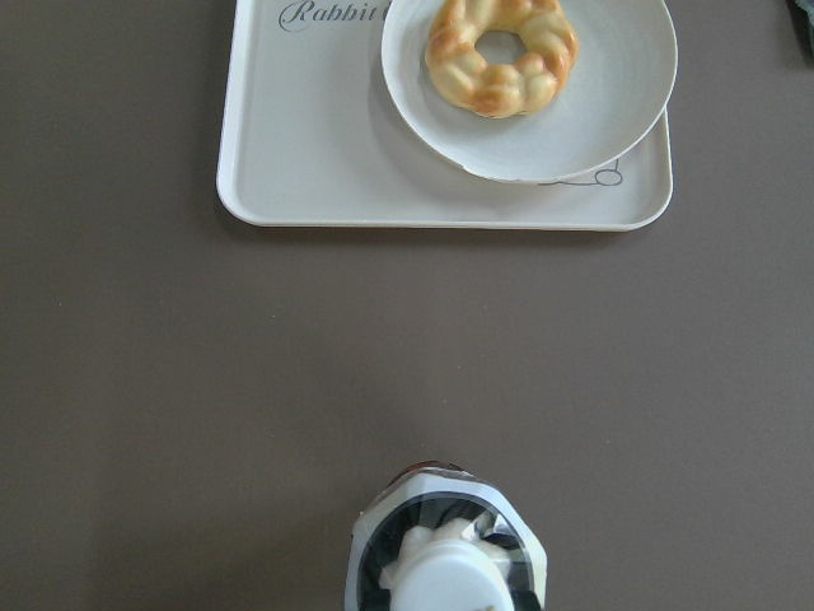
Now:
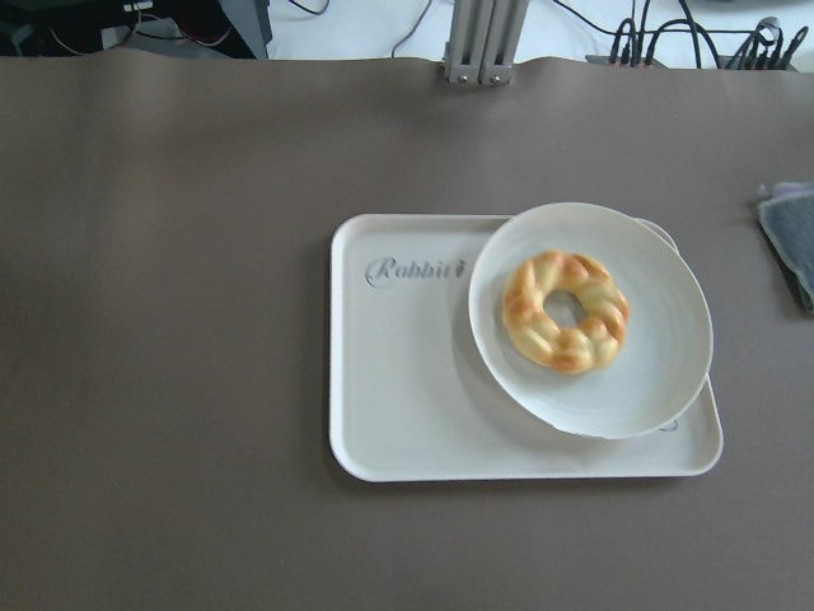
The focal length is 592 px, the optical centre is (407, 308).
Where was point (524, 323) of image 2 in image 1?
[445, 58]
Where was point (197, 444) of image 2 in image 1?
[87, 188]
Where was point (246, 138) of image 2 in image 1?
out of view
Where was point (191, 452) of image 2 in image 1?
[80, 195]
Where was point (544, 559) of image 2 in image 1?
[445, 313]
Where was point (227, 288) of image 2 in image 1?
[129, 33]
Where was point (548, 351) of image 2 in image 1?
[469, 88]
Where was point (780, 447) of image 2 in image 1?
[750, 208]
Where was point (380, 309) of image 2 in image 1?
[291, 54]
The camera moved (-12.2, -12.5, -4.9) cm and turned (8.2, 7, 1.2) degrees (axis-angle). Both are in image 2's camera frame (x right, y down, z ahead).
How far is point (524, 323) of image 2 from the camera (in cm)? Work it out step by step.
Match in image 1: (445, 58)
Lens distortion: small
Corrected for the turn = (445, 58) rotated by (-8.2, -7, -1.2) degrees = (368, 153)
Parallax in y = 153 - 323 = -170 px
Pixels from centre = 153 - 308 = -155 px
Depth = (focal length × move down - pixels from centre × move ahead) / parallax = (592 × (-12.5) - (-155) × (-4.9)) / (-170) = (-7400 - 759.5) / (-170) = -8159.5 / (-170) = 48.0 cm
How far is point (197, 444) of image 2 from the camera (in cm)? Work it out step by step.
Match in image 1: (87, 188)
Lens distortion: small
Corrected for the turn = (87, 188) rotated by (-8.2, -7, -1.2) degrees = (-8, 276)
Parallax in x = -8 - 197 = -205 px
Pixels from centre = -8 - 407 = -415 px
Depth = (focal length × move right - pixels from centre × move ahead) / parallax = (592 × (-12.2) - (-415) × (-4.9)) / (-205) = (-7222.4 - 2033.5) / (-205) = -9255.9 / (-205) = 45.2 cm
